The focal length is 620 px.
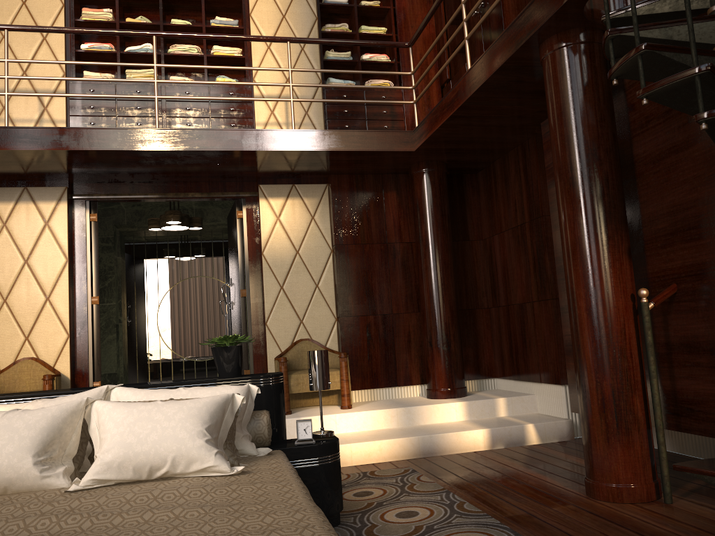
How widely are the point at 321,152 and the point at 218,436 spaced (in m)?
2.88

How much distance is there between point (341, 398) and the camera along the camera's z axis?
4895mm

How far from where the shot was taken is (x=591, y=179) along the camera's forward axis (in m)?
2.89

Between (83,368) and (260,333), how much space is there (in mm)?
1400

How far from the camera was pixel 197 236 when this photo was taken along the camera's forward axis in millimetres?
6949

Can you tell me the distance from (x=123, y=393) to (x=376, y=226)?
3116mm

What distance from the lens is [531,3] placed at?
9.86 feet

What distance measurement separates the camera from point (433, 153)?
192 inches

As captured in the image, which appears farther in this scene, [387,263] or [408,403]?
[387,263]

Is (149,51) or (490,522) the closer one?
(490,522)

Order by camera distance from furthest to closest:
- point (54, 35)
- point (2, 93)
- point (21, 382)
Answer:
point (54, 35)
point (21, 382)
point (2, 93)

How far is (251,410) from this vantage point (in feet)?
8.59

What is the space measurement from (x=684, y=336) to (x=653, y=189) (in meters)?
0.70

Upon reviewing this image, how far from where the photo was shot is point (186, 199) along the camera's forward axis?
523cm

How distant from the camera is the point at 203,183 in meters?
5.26

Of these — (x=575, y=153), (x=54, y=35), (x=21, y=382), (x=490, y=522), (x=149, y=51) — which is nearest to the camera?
(x=490, y=522)

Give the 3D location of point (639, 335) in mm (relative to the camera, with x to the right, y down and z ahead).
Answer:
(1306, 312, 2863)

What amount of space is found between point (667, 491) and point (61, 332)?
4.19 meters

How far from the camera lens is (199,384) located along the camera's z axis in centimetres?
279

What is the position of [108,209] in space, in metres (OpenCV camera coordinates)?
(-2.59, -0.61, 6.43)

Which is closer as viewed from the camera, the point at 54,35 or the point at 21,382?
the point at 21,382

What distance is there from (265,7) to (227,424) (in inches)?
169

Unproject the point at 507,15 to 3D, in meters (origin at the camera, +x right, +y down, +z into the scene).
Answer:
(1.11, -1.87, 4.59)
